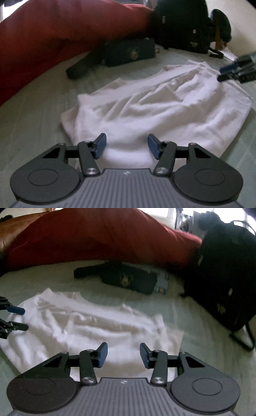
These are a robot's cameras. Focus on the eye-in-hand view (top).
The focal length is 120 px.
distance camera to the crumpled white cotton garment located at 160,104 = 0.219 meters
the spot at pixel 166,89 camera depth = 0.236 meters
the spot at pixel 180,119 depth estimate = 0.191 meters
